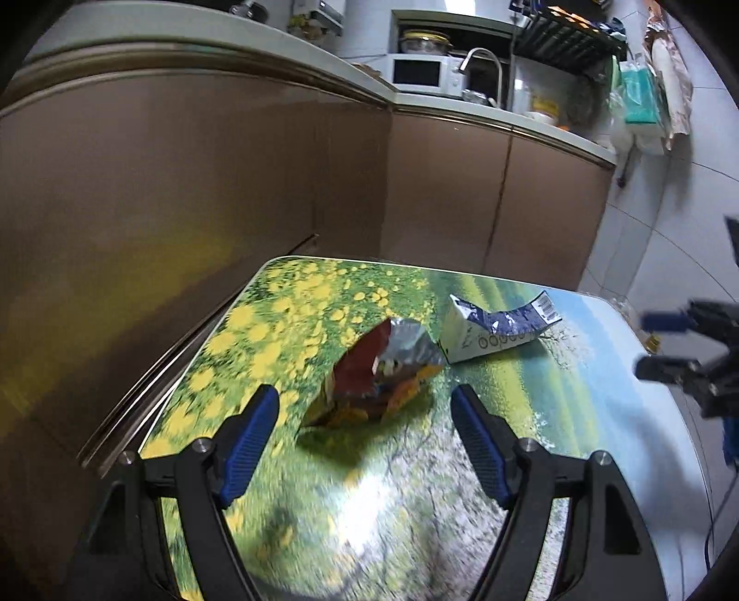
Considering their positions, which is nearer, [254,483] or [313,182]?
[254,483]

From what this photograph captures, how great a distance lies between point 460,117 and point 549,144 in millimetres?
344

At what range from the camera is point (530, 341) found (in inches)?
10.96

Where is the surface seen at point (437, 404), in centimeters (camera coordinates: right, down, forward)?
(5.7, 7.4, 21.3)

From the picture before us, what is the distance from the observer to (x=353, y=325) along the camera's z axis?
287 millimetres

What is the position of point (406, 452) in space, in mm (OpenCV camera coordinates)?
(28, 98, 179)

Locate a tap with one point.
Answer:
[499, 81]

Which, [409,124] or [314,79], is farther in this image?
[409,124]

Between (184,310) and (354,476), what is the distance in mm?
259

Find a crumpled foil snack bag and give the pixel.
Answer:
[379,375]

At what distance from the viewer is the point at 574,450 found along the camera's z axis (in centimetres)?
16.7

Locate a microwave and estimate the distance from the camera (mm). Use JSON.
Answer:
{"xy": [425, 74], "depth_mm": 1085}

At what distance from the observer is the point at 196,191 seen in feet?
0.819

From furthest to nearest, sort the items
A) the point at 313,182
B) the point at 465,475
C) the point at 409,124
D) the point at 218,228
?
the point at 409,124 > the point at 313,182 > the point at 218,228 > the point at 465,475

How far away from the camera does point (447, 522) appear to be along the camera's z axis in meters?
0.136

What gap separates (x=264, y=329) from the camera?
0.275 m

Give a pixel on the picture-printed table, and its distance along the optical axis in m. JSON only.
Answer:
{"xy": [601, 379], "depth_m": 0.229}

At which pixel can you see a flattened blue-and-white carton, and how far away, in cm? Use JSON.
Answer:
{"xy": [499, 328], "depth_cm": 23.8}

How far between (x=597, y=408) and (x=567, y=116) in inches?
61.68

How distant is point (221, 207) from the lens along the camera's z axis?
29.7 centimetres

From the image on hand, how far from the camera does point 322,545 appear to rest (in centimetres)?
12.3

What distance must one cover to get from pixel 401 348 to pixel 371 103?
0.793m
